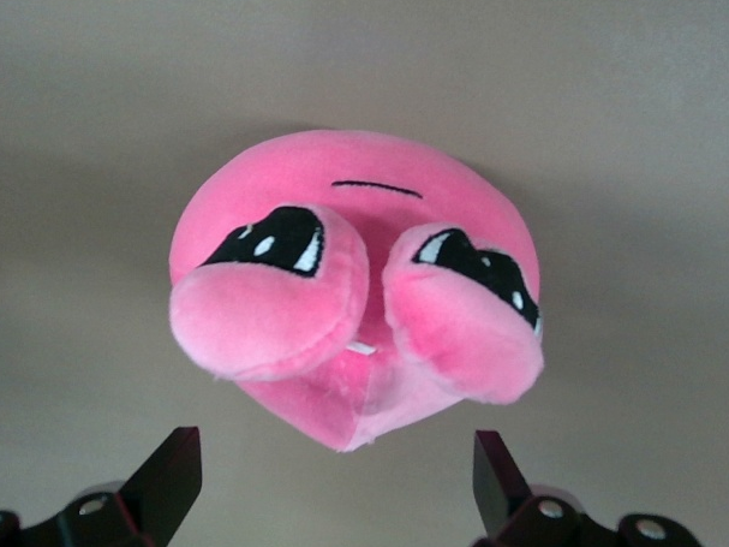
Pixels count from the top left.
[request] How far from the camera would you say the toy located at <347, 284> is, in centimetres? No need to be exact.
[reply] Approx. 14 cm
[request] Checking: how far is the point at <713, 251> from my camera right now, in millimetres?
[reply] Approx. 290 mm
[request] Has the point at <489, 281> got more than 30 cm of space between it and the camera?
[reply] No
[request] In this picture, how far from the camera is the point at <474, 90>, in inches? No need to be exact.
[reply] Approx. 10 in
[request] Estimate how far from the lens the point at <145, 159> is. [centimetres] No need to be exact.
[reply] Approx. 29 cm
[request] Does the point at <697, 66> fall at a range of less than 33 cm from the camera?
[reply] Yes
